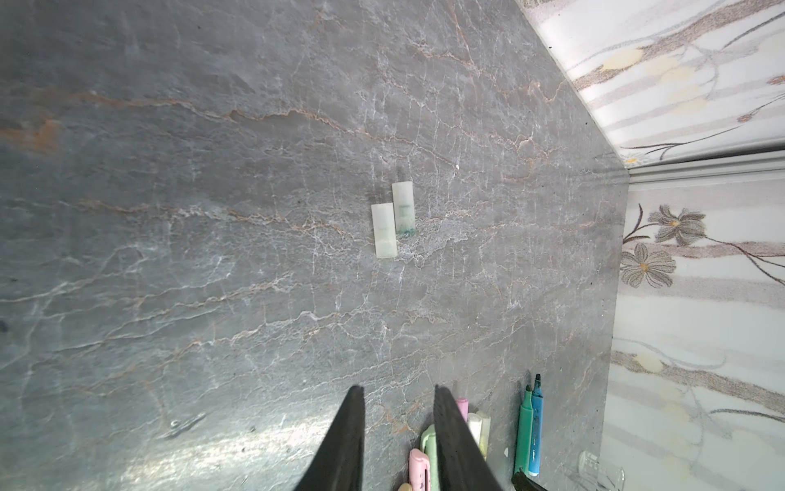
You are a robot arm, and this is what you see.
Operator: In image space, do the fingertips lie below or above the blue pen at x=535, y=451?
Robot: above
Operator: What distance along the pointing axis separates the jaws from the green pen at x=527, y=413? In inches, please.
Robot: 6.0 inches
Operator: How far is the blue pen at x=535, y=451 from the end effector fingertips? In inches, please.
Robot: 14.5 inches
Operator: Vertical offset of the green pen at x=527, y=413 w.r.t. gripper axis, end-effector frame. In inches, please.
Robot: 9.5 inches down
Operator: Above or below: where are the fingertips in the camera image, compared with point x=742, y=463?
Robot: above
